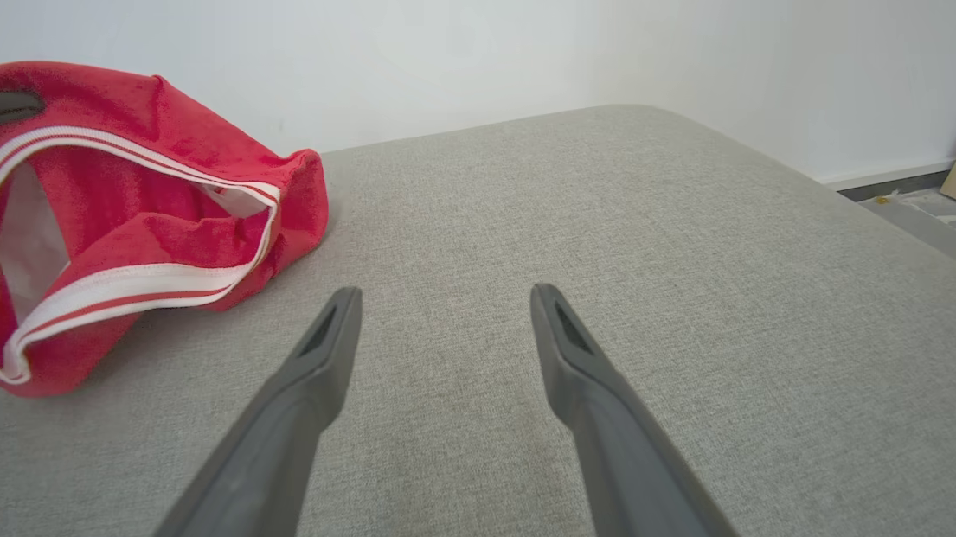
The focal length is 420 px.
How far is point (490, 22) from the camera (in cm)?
56.4
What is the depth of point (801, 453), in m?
0.166
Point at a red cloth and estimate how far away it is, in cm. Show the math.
Location: (124, 143)
Opposite edges: (26, 62), (153, 307)
Size in the image = sqrt((153 - 26)^2 + (307 - 62)^2) = 276 px
True size ≈ 11.9 cm
Depth = focal length * true size / size in the image = 420 * 11.9 / 276 = 18.1 cm
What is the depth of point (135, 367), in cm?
22.0
